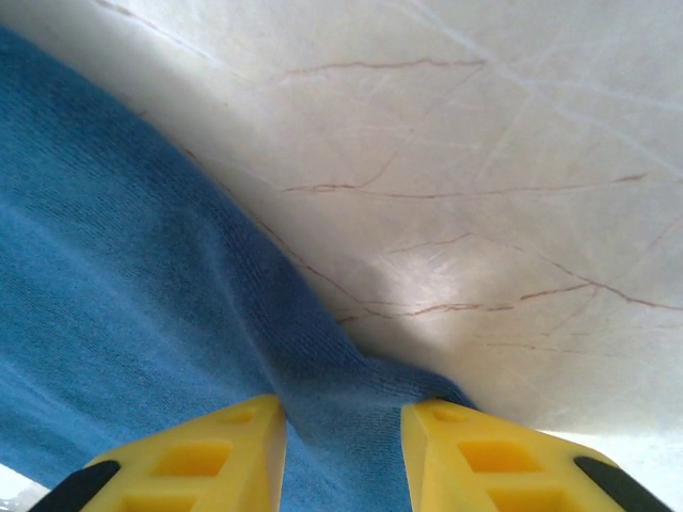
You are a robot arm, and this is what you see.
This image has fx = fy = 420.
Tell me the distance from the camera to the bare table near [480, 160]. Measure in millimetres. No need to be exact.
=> 54 millimetres.
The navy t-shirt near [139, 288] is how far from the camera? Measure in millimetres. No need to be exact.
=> 77 millimetres, roughly.
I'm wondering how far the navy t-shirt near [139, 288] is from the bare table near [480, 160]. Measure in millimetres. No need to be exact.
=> Just about 62 millimetres.
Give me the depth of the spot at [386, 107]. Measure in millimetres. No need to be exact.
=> Maybe 53 millimetres.
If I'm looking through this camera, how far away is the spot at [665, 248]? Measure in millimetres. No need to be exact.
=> Maybe 55 millimetres.
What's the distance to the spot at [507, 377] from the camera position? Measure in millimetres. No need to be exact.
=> Roughly 79 millimetres.
